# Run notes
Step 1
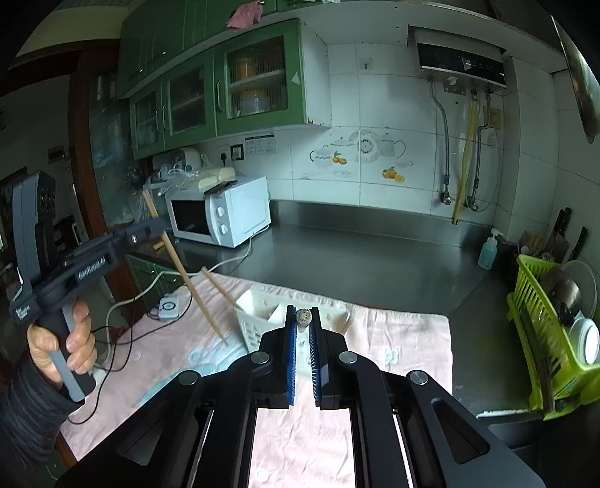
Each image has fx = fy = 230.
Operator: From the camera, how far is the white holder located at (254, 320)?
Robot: ~14.7 in
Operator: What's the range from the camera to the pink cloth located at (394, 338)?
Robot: ~18.5 in
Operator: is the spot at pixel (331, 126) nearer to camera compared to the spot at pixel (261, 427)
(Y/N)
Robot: N
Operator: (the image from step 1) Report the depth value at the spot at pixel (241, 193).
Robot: ~35.7 in
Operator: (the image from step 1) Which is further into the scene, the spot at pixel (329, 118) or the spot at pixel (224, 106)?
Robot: the spot at pixel (329, 118)
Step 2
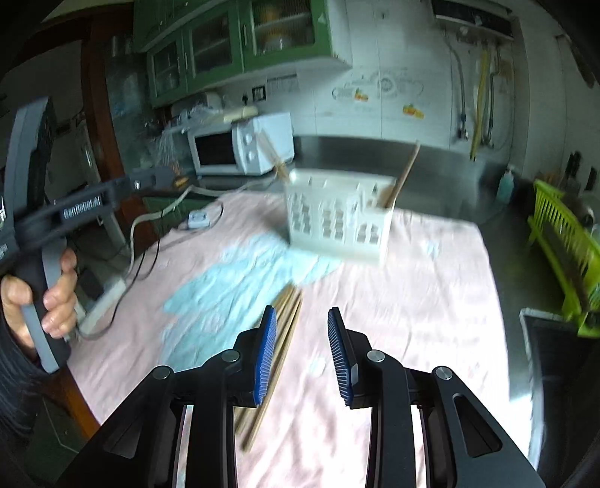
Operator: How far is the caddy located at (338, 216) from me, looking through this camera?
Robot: ~14.9 in
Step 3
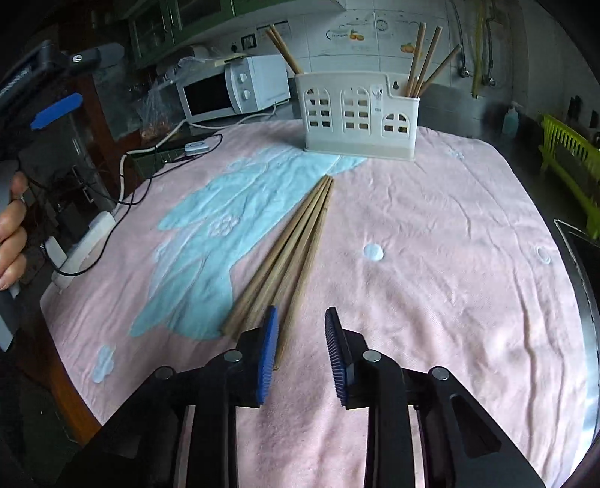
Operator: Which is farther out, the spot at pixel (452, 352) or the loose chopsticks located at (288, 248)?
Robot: the loose chopsticks located at (288, 248)
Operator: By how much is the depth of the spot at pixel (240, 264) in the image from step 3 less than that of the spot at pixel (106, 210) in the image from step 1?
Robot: 32.6 in
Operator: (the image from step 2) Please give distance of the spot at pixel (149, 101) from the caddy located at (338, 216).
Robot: ~60.9 in
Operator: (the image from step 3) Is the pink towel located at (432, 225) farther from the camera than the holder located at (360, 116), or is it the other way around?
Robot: the holder
